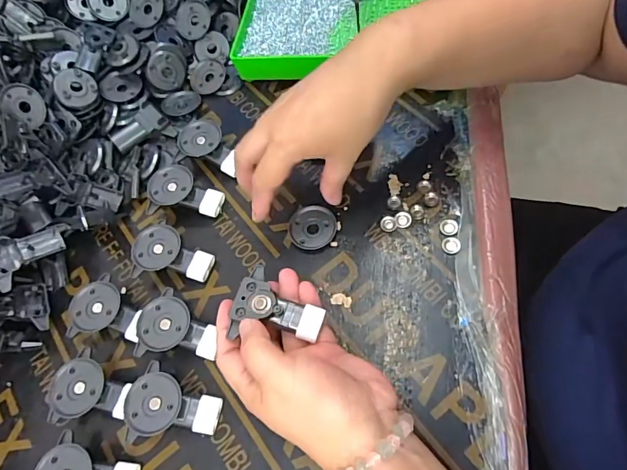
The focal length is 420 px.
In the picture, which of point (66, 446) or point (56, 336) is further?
point (56, 336)

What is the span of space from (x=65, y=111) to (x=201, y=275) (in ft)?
0.752

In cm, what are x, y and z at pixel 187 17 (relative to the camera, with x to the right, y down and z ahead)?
(-14.3, -24.8, 48.7)

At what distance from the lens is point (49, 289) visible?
1.323 feet

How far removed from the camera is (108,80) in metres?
0.464

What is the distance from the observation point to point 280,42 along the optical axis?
0.465 m

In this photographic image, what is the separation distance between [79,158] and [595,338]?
0.491 meters

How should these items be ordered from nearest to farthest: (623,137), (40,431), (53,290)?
(40,431)
(53,290)
(623,137)

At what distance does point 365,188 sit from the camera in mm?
399

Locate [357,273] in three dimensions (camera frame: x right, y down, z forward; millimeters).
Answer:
(38, 33, 363)

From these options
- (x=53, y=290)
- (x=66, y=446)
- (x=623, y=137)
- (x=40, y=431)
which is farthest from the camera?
(x=623, y=137)

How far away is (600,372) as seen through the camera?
0.300 meters

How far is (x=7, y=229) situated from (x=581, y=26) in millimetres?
501

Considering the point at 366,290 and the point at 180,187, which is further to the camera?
the point at 180,187

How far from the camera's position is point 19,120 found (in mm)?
433

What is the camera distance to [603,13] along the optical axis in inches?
12.12

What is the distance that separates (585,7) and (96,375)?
46.2 cm

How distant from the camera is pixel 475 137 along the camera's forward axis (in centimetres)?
39.2

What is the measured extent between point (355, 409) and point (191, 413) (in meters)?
0.144

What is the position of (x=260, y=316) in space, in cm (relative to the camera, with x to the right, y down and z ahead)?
(-3.8, 5.9, 30.8)

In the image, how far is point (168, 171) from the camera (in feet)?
1.345

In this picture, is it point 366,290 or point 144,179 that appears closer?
point 366,290

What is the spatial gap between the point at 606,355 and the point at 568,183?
94.8 cm
